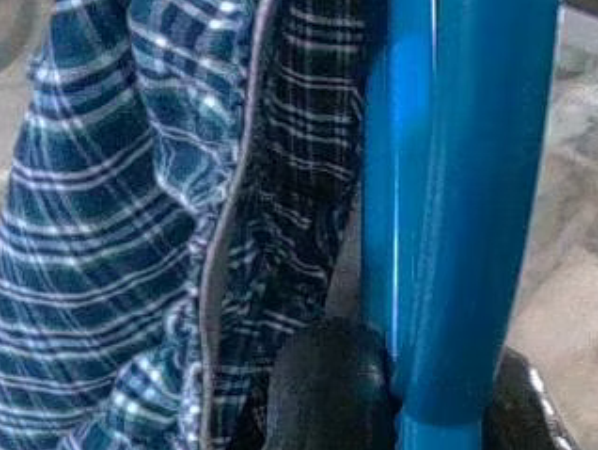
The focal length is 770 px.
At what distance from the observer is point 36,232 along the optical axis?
20.2cm

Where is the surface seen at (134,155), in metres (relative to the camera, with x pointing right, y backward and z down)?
(-0.039, -0.189, -0.016)

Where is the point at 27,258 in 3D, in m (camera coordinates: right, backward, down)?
(-0.070, -0.205, 0.009)

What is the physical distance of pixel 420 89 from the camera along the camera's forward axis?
0.096m

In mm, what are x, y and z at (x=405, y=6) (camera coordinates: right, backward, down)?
(13, -99, -27)

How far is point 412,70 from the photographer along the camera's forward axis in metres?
0.096

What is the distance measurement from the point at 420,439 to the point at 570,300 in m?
1.161

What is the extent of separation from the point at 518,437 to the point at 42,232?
158 millimetres

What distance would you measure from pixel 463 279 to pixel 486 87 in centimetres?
1.4

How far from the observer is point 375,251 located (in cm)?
10.1

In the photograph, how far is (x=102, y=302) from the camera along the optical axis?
20.4 cm

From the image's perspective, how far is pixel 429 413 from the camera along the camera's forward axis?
62mm

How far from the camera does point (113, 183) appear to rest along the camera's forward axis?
0.631 ft

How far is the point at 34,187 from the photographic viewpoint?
0.198m

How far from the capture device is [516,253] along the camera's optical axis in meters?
0.058
